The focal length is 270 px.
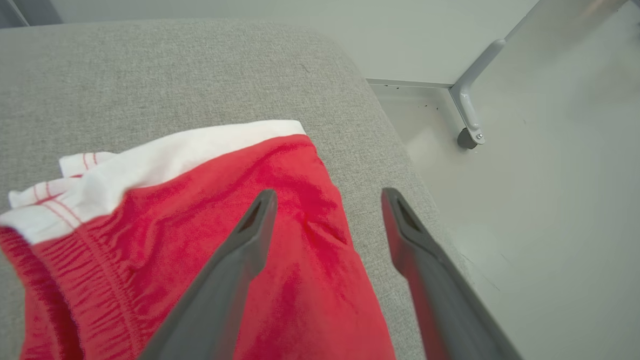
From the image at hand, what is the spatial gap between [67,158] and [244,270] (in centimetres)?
14.6

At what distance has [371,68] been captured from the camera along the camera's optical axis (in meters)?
0.710

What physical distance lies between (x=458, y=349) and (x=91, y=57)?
29.2 centimetres

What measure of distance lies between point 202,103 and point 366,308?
186 millimetres

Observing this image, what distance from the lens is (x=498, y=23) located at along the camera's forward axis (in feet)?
2.070

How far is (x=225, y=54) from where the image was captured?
9.70 inches

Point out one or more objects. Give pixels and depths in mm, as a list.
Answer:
- white-banded garment (308,240): 152 mm

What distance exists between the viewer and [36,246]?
92mm

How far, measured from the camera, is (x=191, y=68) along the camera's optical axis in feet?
0.736

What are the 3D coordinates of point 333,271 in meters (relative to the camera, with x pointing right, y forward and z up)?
(0.007, 0.145, -0.049)

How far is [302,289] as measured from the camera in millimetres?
134

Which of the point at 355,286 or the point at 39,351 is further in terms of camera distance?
the point at 355,286

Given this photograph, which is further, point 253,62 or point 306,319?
point 253,62

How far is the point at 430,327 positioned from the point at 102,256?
0.121 meters

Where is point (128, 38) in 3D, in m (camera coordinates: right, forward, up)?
(-0.171, 0.227, 0.126)

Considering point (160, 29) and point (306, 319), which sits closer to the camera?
point (306, 319)

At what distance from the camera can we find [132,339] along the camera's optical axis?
0.320ft

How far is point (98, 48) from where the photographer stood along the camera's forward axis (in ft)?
0.694
